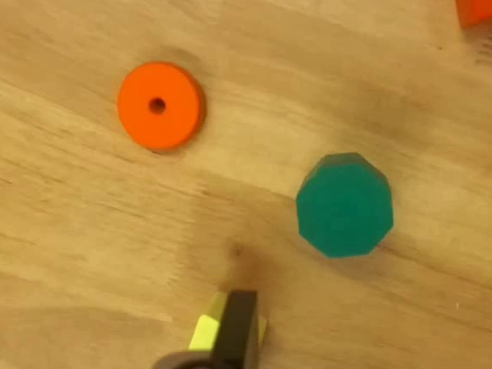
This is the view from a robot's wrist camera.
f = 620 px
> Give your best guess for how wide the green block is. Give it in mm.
37 mm
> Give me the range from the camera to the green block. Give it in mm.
235 mm
